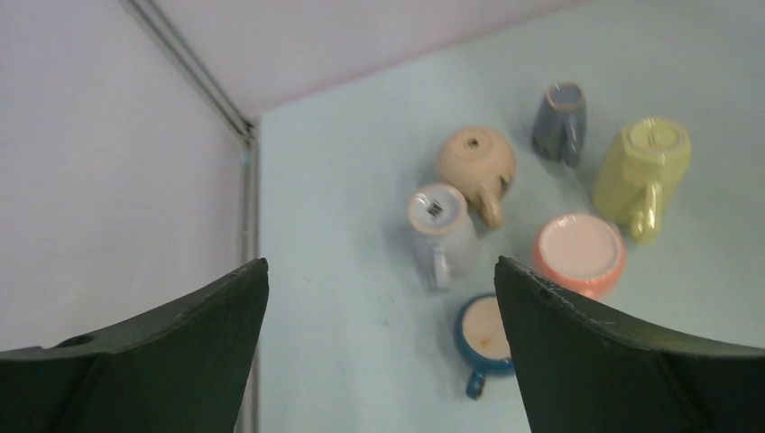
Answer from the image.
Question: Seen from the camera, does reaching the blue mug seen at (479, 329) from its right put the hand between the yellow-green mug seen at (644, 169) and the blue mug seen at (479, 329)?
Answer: Yes

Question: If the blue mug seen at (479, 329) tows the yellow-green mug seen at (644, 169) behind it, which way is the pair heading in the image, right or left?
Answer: Left

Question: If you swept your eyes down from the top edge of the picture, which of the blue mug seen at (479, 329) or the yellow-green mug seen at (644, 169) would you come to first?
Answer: The yellow-green mug

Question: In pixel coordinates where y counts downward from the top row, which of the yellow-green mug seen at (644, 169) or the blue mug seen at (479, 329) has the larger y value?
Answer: The blue mug

